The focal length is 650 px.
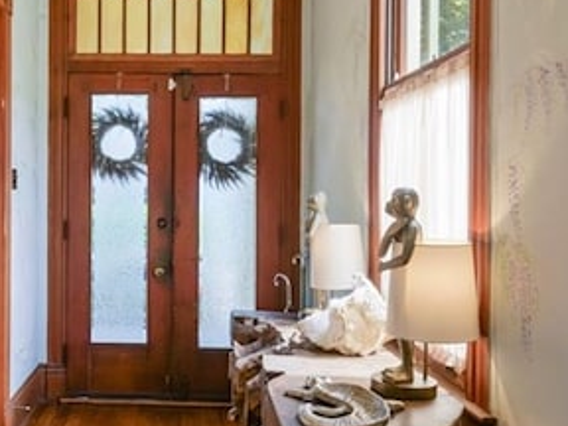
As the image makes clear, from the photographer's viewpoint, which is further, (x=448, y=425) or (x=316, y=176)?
(x=316, y=176)

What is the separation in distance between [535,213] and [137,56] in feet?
10.1

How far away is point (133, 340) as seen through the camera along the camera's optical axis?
4.23 metres

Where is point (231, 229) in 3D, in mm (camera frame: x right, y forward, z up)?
(-365, 4304, -110)

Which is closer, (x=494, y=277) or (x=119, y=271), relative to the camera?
(x=494, y=277)

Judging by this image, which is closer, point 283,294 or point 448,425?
point 448,425

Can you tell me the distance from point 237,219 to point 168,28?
1.35 m

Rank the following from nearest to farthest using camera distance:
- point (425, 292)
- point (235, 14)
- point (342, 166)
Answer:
point (425, 292) → point (342, 166) → point (235, 14)

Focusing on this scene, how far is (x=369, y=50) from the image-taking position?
10.0 feet

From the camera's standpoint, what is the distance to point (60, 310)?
409cm

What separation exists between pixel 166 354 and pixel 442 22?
2.77 m

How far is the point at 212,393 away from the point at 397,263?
8.97 feet

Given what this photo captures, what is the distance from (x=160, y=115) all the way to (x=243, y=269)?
3.81 feet

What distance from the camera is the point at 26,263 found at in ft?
12.2

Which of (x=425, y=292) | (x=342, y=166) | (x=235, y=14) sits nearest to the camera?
(x=425, y=292)

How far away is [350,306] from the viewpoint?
8.03 ft

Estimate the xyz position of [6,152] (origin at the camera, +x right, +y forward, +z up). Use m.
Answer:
(-1.46, 3.20, 0.32)

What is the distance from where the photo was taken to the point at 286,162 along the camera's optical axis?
433 cm

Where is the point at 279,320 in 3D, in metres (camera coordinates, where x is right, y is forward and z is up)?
(-0.04, 3.34, -0.54)

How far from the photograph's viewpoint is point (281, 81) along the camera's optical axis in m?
4.31

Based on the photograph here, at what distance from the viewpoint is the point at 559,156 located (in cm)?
159

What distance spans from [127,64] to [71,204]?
994 millimetres

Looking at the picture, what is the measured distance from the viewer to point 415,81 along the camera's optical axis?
2502 mm
